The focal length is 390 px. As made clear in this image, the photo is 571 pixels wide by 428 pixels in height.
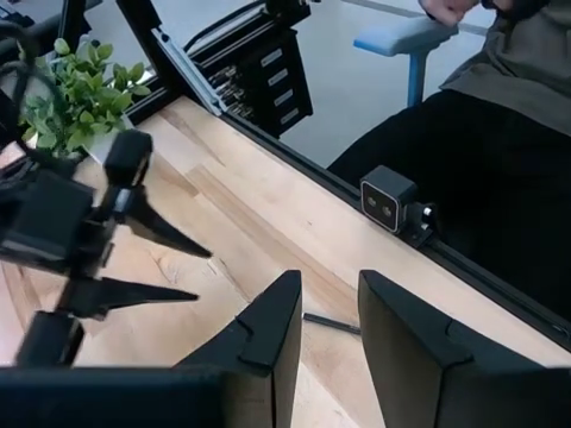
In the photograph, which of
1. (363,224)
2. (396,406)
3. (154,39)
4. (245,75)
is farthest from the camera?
(245,75)

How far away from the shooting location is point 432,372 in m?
0.061

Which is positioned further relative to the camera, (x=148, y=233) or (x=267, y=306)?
(x=148, y=233)

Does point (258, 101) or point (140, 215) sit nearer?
point (140, 215)

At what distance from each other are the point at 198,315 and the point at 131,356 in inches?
2.68

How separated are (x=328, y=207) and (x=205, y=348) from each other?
1.119ft

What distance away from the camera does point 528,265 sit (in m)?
0.471

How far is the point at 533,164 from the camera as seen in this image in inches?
21.49

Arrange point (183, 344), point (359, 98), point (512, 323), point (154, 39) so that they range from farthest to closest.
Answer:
point (359, 98) → point (154, 39) → point (183, 344) → point (512, 323)

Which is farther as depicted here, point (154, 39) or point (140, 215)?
point (154, 39)

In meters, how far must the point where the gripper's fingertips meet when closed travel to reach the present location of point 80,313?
0.223

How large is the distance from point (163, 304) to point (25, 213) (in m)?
0.179

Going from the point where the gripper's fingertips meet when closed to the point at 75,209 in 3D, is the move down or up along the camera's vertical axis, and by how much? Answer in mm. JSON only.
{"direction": "up", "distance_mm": 23}

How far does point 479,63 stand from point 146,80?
0.553m

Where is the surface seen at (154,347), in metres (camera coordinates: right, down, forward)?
(-0.118, 0.121, 0.348)

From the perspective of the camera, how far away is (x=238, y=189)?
45.1 centimetres

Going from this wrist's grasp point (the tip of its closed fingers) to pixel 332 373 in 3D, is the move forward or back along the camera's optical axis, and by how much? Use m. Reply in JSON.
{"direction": "forward", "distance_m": 0.184}

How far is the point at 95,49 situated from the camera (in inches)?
18.85

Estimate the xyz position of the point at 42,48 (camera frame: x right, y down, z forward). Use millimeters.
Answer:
(-528, -361, 847)

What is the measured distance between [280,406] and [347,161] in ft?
1.966

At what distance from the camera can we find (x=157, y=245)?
427mm

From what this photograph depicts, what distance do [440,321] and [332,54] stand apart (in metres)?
2.198

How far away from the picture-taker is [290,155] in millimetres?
464

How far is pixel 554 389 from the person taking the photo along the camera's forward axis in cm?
3.7

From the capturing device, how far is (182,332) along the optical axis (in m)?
0.350

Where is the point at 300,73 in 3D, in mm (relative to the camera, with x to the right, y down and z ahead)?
(28, -266, 728)

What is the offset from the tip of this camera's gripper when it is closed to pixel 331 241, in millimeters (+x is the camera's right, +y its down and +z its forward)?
(31, 7, 261)
